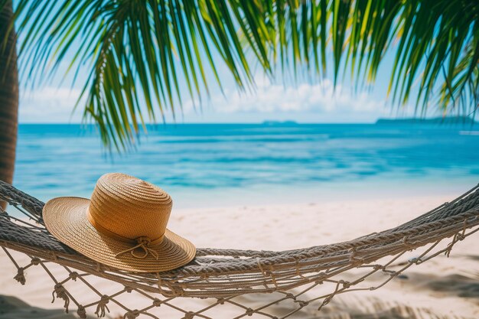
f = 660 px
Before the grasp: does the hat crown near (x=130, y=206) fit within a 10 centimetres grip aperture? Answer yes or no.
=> no
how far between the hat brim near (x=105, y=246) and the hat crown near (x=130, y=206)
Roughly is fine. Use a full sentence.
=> The direct distance between the hat brim near (x=105, y=246) and the hat crown near (x=130, y=206) works out to 10 centimetres.
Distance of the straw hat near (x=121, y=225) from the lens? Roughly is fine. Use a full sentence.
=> The straw hat near (x=121, y=225) appears at a camera distance of 149 centimetres.
